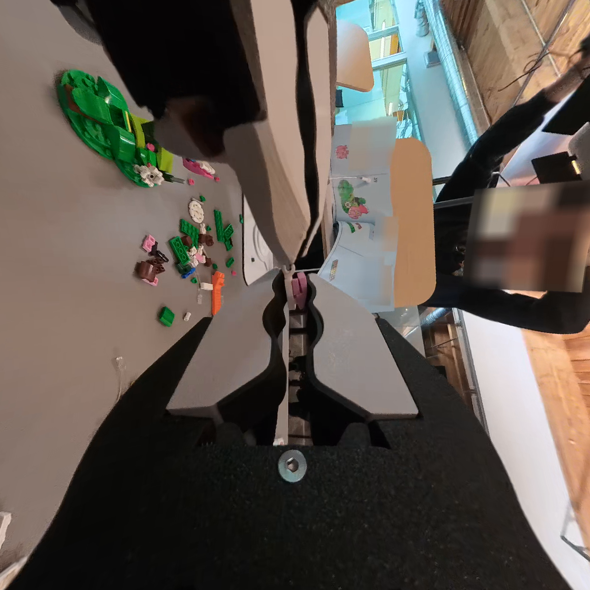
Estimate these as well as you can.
Prompt: What's the depth of the surface at 135,395 in this frame? I need it in cm. Answer in a sentence.
Response: The surface at 135,395 sits 6.6 cm from the camera.

Prompt: Can you tell me which is farther away, the surface at 61,304 or the surface at 487,428? Answer in a sentence.
Response: Comparing the surface at 487,428 and the surface at 61,304, the more distant object is the surface at 487,428.

Prompt: Estimate depth: the surface at 357,7. I need it in cm. Answer in a sentence.
Response: Measured from the camera, the surface at 357,7 is 475.6 cm away.

